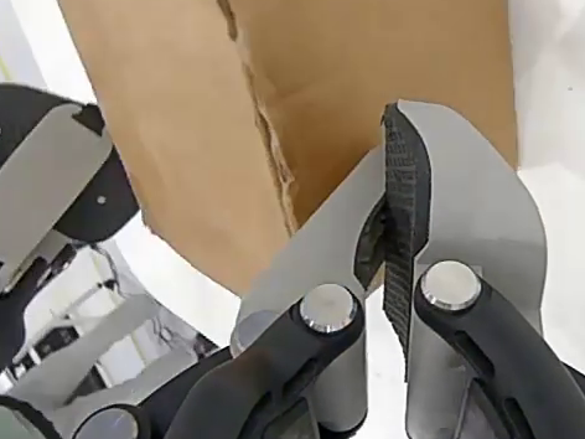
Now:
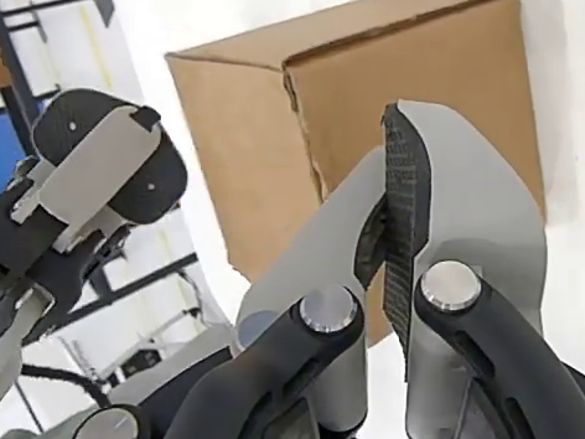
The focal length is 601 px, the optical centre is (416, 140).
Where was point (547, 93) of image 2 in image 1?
[527, 9]
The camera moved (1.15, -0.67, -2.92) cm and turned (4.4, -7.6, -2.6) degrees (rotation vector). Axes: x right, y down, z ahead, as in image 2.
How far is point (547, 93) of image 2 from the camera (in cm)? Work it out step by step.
Match in image 1: (527, 9)
Lens distortion: small
With the camera's turn undone = (527, 9) rotated by (-4.4, 7.6, 2.6) degrees = (615, 60)
Disparity in x = 615 - 547 = 68 px
Pixels from centre = 615 - 416 = 199 px
Depth = (focal length * move right - pixels from centre * move ahead) / disparity = (601 * 1.15 - 199 * (-2.92)) / 68 = (691.15 - (-581.08)) / 68 = 1272.23 / 68 = 18.7 cm
